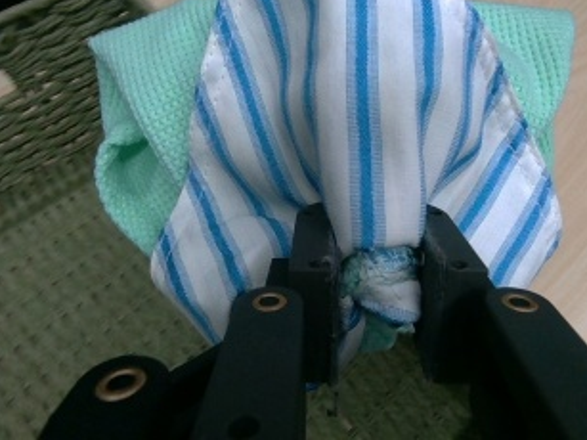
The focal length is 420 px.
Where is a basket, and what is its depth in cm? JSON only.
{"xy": [46, 303], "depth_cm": 27.4}
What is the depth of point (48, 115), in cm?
29.3
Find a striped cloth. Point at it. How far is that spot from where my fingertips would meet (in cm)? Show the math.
Where the fingertips would meet: pixel (368, 238), depth ≈ 11.4 cm
Striped cloth: pixel (356, 115), depth ≈ 8.5 cm
Ahead = object depth - fingertip depth = 8.5 - 11.4 = -2.9 cm
Right of the fingertips ≈ -0.5 cm
Down from the fingertips ≈ -2.7 cm
Total distance = √(ahead² + right² + down²) = √((-2.9)² + (-0.5)² + (-2.7)²) = 4.0 cm
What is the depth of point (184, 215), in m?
0.11
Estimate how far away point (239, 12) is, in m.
0.11
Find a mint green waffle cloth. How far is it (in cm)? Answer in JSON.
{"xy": [148, 52], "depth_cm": 12.2}
